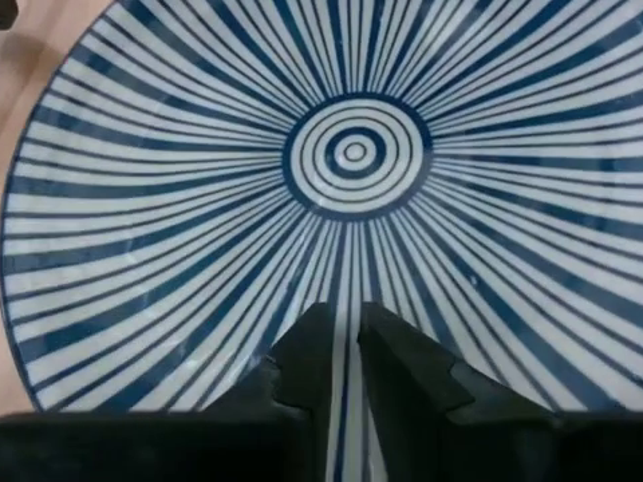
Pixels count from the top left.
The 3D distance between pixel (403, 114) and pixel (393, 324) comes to 74 millimetres.
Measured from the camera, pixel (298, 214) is 131 millimetres away.
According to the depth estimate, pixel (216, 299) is 124 millimetres from the camera.
